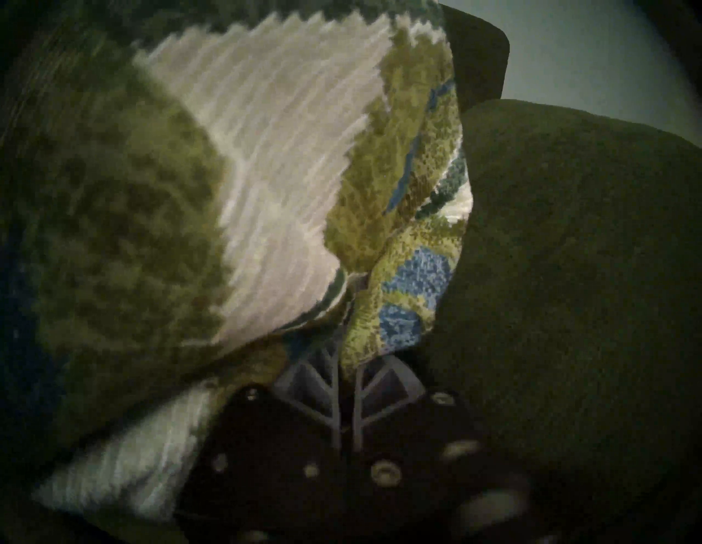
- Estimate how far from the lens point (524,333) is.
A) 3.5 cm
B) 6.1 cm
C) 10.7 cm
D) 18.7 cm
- C
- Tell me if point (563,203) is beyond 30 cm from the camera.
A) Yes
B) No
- B
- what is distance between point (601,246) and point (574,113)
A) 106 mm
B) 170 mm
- B
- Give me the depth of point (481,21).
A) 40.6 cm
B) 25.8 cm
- A
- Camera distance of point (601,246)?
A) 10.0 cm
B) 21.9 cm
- A
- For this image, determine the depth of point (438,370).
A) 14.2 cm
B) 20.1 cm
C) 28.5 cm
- A
